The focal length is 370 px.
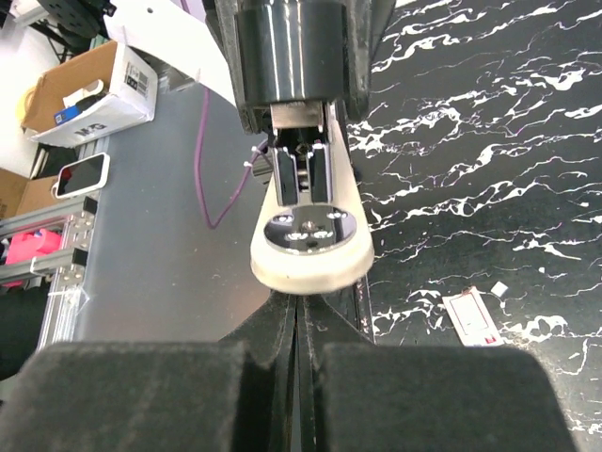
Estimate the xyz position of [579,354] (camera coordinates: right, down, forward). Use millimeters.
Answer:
(281, 126, 368)

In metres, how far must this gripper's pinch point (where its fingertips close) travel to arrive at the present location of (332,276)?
0.05

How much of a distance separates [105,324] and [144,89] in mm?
467

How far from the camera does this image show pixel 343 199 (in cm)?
12.0

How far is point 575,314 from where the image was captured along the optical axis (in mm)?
381

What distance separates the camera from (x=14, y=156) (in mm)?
1964

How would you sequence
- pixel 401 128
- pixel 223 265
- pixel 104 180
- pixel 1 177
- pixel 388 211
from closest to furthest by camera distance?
pixel 388 211
pixel 401 128
pixel 223 265
pixel 104 180
pixel 1 177

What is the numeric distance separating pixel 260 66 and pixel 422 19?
0.61 m

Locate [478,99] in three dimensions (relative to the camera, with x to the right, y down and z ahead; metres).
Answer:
(0.245, -0.180, 0.507)

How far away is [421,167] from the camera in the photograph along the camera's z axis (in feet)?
1.65

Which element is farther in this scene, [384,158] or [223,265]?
[223,265]

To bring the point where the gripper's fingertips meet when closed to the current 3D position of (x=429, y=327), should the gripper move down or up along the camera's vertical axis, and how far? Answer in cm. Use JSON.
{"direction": "down", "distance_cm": 9.4}

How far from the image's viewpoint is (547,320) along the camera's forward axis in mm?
388

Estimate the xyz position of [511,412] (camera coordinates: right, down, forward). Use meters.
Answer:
(0.017, 0.015, 0.030)

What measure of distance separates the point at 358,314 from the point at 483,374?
0.45 metres

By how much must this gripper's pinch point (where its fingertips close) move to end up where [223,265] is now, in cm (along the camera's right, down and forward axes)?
(-11.9, 3.5, 42.1)

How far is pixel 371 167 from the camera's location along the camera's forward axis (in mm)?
532

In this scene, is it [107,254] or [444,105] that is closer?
[444,105]

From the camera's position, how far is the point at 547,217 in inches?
16.63

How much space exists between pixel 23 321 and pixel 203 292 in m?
0.50

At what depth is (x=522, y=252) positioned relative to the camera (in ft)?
1.38

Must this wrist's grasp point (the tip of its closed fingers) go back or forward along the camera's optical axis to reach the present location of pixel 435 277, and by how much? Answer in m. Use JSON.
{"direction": "forward", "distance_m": 0.298}

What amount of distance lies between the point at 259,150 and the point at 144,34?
236 millimetres

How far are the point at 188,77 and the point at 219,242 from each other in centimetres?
40.1

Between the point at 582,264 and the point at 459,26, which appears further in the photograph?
the point at 459,26

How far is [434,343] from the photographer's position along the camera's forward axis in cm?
42.2

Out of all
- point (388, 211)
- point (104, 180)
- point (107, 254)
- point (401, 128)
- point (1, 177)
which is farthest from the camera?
point (1, 177)
